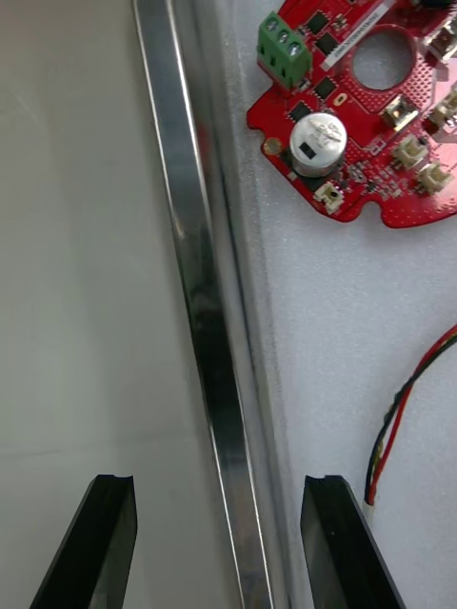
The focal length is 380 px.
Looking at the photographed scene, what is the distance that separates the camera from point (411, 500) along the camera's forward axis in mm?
150

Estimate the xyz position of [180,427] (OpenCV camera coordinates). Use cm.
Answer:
(-1.6, 5.0, 15.2)

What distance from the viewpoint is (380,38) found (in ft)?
0.380

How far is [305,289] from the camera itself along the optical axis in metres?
0.137

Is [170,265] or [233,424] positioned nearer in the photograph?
[233,424]

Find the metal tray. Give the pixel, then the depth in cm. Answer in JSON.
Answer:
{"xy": [195, 285], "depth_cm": 11.4}

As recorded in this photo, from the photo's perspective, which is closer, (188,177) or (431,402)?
(188,177)

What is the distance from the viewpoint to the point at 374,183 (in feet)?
0.390

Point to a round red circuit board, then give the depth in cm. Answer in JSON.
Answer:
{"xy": [371, 144], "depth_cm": 11.8}

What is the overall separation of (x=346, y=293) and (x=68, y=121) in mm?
118

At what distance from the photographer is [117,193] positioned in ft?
0.453

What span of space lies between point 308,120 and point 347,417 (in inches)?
4.17

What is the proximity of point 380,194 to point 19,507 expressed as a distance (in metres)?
0.190

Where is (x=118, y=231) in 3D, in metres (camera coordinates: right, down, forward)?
(-0.038, -0.027, 0.140)

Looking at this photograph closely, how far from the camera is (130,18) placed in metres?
0.127

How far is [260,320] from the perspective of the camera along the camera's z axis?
0.456 feet

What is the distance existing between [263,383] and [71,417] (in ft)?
0.261

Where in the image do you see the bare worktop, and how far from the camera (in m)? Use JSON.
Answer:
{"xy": [86, 238], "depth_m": 0.141}

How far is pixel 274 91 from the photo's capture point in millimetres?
122

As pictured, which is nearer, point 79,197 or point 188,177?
point 188,177
